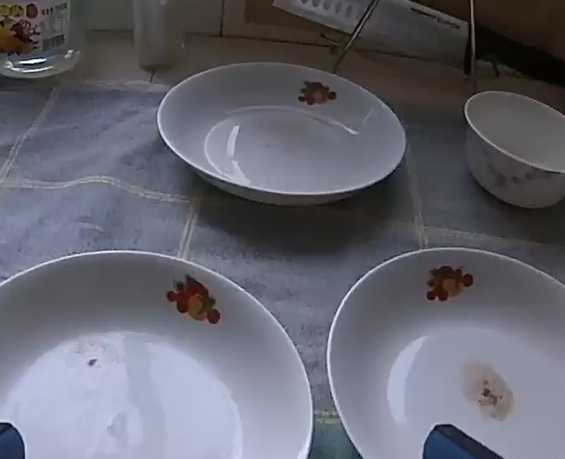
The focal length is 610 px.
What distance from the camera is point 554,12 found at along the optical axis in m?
0.516

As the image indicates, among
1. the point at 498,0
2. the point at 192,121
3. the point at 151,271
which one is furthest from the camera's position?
the point at 498,0

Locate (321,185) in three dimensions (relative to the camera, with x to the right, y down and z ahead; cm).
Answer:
(2.8, -3.2, 43.8)

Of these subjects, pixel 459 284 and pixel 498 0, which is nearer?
pixel 459 284

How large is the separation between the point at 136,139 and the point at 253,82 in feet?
0.378

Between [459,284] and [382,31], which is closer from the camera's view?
[459,284]

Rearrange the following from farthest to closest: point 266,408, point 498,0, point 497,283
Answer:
point 498,0
point 497,283
point 266,408

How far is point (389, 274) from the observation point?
1.123ft

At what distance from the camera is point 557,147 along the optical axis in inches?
18.65

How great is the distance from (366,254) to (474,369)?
0.345 ft

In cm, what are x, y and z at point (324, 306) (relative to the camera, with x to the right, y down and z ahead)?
(2.4, 4.5, 35.5)

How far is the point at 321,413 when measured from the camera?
0.301m

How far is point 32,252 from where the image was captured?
35.3 cm

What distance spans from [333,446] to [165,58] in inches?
15.80

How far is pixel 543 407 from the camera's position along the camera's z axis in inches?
12.27

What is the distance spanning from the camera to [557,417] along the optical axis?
0.307m

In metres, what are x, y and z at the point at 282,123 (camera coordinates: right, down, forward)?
(0.001, -0.086, 0.492)

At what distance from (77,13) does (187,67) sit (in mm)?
116

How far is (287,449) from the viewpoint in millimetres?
260

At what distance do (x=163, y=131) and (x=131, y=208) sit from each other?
2.36 inches

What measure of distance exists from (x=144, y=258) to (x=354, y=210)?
0.533 feet

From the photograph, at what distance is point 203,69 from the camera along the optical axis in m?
0.563

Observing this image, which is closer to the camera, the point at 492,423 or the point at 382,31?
the point at 492,423
